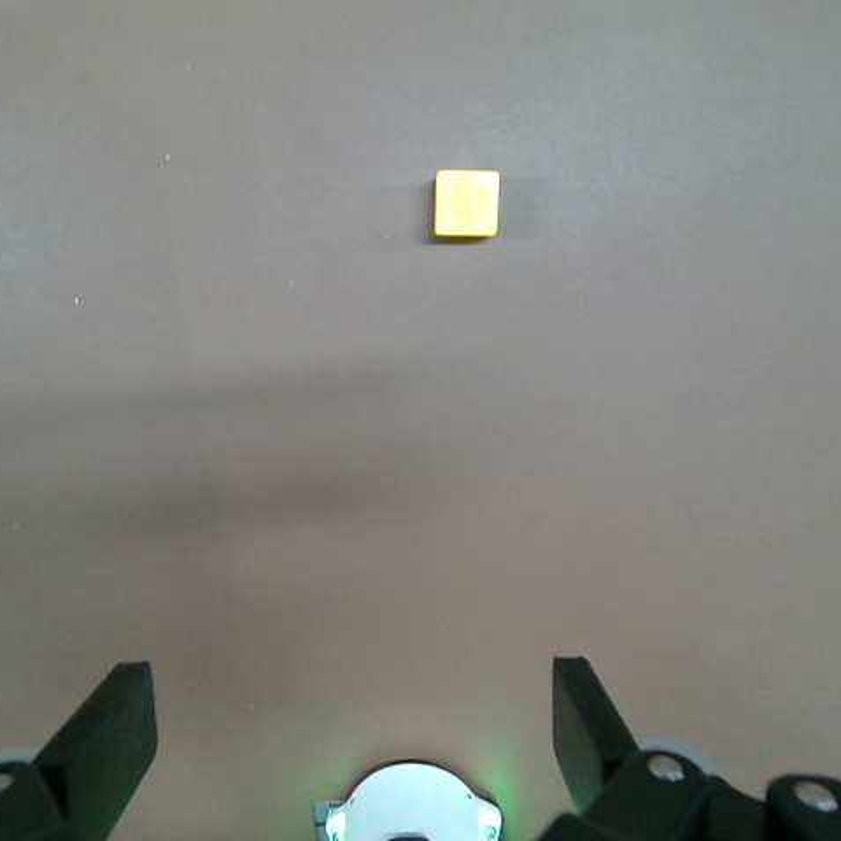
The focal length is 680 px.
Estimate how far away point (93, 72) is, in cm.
56.7
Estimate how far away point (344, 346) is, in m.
0.614
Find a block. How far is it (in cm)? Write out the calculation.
Position in the image: (468, 202)
Edge pixels: (466, 169), (466, 239)
Span in the image = 239 - 169 = 70 px
Actual span ≈ 5.4 cm
Depth = focal length × actual span / span in the image = 680 × 5.4 / 70 = 52.5 cm
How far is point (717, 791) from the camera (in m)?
0.103
